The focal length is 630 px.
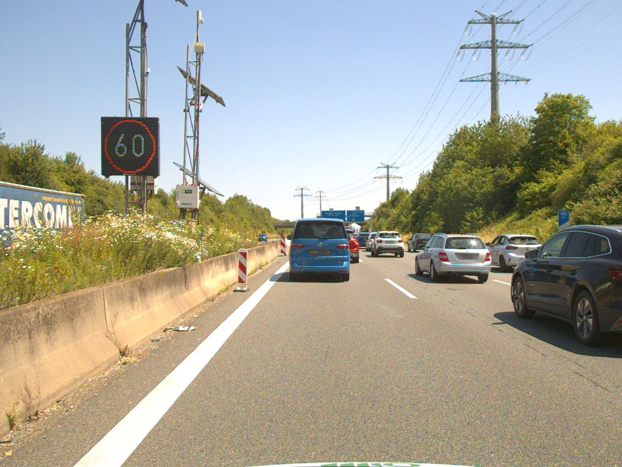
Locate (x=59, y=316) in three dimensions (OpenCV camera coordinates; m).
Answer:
(-2.40, 0.76, 6.09)

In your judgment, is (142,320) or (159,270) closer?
(142,320)

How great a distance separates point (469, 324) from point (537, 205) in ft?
150

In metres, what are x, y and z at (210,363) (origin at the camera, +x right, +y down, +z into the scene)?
(-1.15, 1.42, 7.24)

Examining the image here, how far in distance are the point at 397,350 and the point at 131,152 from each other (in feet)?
23.4

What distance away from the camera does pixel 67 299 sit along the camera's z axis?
641 centimetres

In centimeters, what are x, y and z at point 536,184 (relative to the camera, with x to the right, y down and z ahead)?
(2003, -416, 5488)

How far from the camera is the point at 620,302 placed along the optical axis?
306 inches

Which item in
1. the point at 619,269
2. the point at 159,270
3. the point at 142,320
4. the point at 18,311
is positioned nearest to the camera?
the point at 18,311

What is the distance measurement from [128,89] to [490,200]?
2280 inches

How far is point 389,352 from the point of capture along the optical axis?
7946 millimetres

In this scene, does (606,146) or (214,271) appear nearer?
(214,271)

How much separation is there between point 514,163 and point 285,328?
5552 centimetres

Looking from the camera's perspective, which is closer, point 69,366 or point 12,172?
point 69,366

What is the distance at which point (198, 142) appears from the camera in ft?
57.8

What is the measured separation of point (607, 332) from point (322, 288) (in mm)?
9228

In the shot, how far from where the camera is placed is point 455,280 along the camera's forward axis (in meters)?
19.7

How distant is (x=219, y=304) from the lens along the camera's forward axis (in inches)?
510

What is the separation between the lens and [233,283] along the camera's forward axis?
56.4ft

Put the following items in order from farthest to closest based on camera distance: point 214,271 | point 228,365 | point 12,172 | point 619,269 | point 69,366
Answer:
point 12,172 → point 214,271 → point 619,269 → point 228,365 → point 69,366

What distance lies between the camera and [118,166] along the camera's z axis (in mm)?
12646

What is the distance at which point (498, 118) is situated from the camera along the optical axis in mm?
74788

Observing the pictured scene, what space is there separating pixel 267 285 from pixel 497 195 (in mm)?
53327
